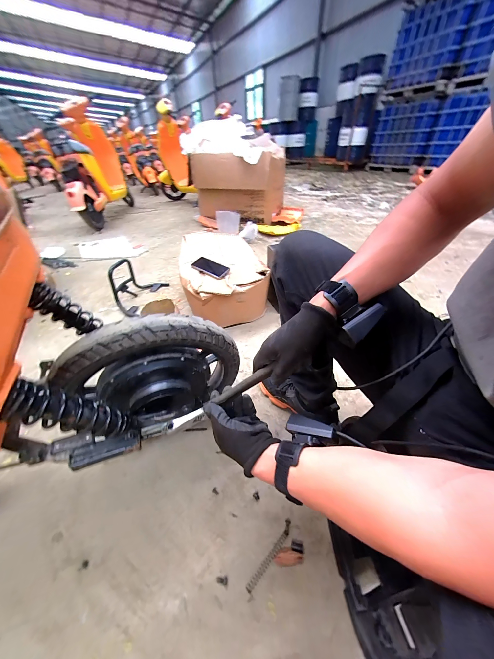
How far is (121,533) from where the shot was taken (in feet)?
1.476

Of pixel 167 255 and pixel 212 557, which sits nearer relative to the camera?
pixel 212 557

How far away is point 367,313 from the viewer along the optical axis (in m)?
0.305

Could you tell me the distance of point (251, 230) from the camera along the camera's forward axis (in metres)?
1.837

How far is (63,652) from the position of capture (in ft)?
1.150

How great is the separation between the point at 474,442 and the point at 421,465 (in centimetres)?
8.6

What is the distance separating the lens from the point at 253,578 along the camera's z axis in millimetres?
396

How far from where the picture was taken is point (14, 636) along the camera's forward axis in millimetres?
362

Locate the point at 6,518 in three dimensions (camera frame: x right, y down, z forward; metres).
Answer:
(-0.511, 0.401, 0.478)

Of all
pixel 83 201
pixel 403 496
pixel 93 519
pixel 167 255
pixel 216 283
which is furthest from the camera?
pixel 83 201

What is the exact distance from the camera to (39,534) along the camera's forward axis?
456 millimetres

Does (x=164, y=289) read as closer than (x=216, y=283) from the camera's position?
No

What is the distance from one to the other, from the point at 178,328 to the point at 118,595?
0.470 metres

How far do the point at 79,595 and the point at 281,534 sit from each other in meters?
0.366

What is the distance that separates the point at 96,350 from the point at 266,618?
50.9 cm

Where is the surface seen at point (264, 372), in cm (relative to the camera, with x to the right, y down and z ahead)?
(2.8, 6.8, 35.8)

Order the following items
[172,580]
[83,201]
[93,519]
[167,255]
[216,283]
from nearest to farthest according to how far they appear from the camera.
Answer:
[172,580] → [93,519] → [216,283] → [167,255] → [83,201]

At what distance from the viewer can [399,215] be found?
306 mm

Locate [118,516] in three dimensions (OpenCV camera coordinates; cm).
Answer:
(-27.0, 39.1, 47.1)

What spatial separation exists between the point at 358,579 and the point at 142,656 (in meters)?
0.357

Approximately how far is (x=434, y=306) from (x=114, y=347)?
133.1cm

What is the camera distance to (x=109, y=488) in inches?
20.07

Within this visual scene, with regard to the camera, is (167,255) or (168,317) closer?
(168,317)
